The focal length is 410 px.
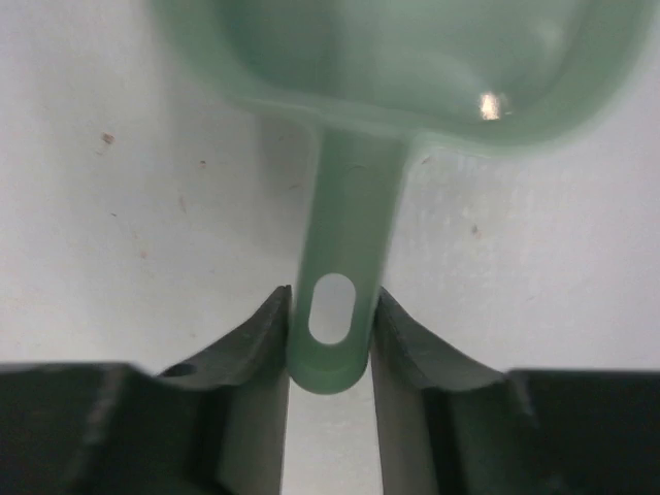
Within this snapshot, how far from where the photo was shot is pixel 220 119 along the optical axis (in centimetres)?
14.6

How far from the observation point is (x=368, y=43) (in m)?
0.135

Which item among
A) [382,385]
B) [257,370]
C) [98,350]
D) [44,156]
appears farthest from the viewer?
[98,350]

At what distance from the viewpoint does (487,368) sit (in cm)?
8.0

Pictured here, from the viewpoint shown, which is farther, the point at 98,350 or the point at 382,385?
the point at 98,350

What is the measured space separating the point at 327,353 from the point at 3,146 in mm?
150

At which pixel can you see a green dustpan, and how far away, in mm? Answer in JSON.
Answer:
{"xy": [413, 62], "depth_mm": 136}

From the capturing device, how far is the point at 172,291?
0.169 m

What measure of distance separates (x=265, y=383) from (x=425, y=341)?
0.124 ft

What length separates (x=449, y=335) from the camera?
6.45 inches

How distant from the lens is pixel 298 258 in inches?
6.30

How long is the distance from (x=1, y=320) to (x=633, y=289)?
268mm

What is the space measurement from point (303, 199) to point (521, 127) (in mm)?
81

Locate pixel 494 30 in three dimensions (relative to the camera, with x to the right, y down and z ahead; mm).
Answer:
(52, -71, 130)

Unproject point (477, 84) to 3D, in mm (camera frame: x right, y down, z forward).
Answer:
(49, -56, 136)

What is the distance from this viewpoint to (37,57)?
14.5 cm

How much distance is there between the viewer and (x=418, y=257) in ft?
0.508

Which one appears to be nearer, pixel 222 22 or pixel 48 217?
pixel 222 22
